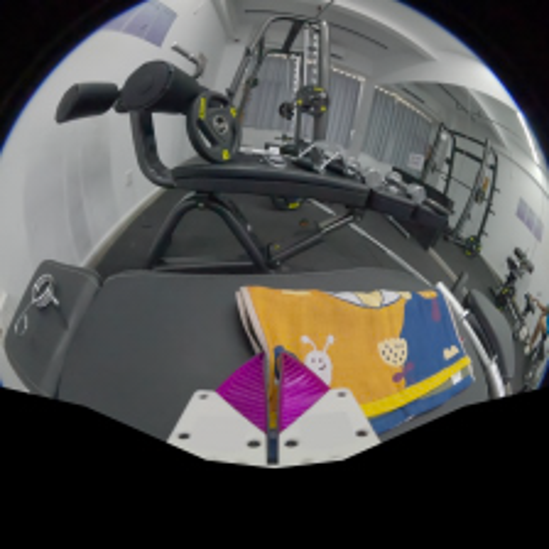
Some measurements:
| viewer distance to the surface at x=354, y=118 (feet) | 11.4 |
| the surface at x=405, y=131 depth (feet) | 11.3 |
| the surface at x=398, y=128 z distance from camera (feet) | 11.3 |
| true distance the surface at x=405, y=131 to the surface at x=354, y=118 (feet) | 4.6 |
